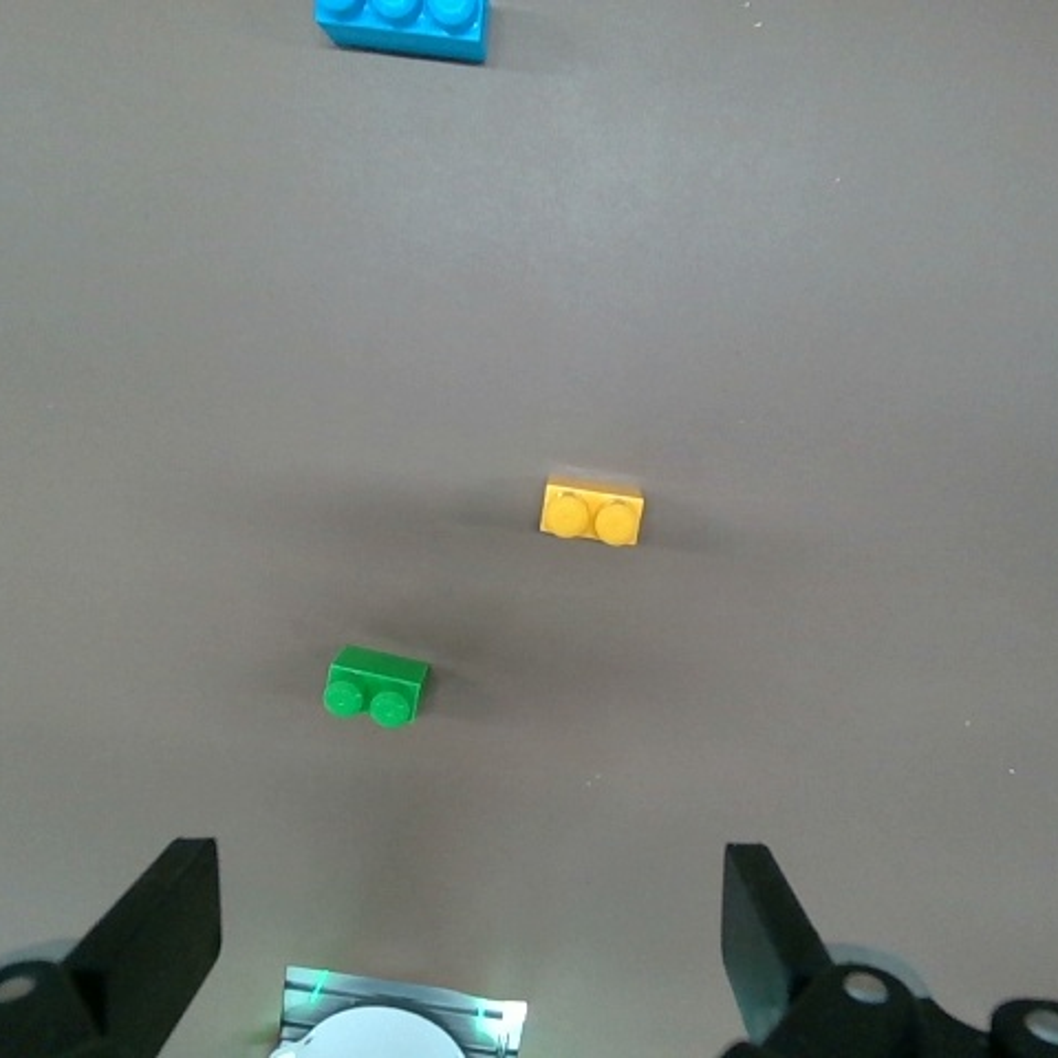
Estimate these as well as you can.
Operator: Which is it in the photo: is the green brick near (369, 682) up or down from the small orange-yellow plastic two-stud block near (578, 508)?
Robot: down
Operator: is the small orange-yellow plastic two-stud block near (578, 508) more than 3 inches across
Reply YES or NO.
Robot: NO
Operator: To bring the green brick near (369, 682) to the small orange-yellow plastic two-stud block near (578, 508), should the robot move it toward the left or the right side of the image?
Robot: right
